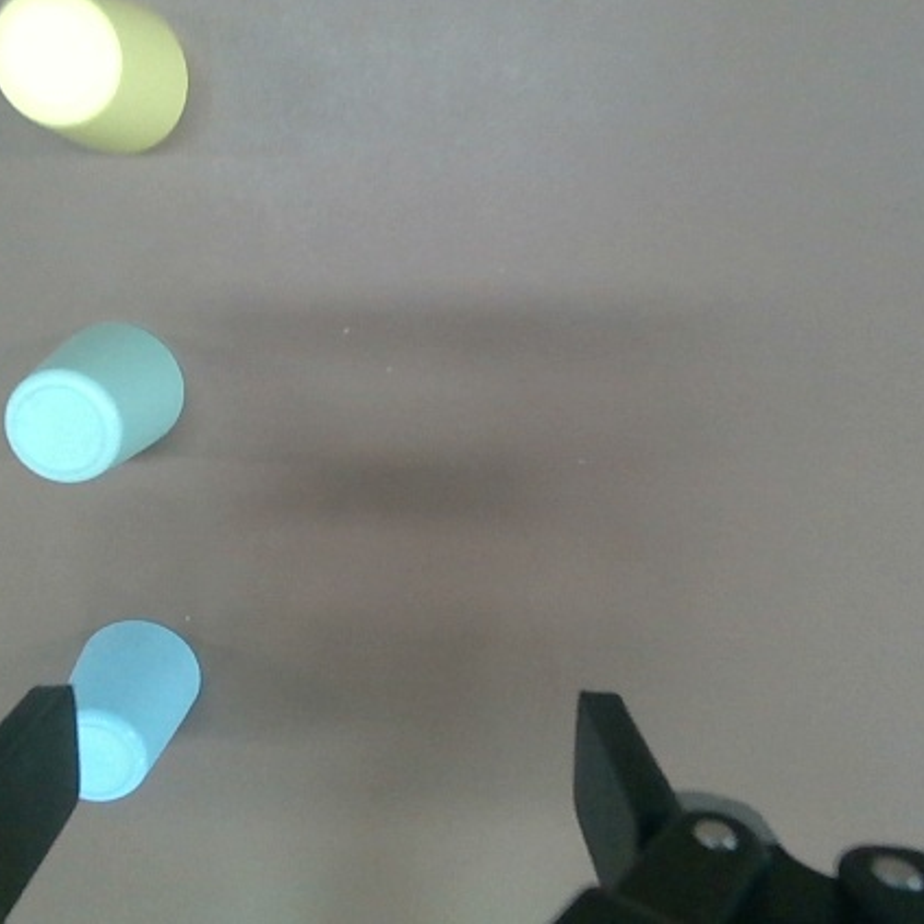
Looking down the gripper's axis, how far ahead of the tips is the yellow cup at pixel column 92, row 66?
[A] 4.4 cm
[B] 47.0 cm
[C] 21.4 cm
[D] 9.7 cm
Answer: C
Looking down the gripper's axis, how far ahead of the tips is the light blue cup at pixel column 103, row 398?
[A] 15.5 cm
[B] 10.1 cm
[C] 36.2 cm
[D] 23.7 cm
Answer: D
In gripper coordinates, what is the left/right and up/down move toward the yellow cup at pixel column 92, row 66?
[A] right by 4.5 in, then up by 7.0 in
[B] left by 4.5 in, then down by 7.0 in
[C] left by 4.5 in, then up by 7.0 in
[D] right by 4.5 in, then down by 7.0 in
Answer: C
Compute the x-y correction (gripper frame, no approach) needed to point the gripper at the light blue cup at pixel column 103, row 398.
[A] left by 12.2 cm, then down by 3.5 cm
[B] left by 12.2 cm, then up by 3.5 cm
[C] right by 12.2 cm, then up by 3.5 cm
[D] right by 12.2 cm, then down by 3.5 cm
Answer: B
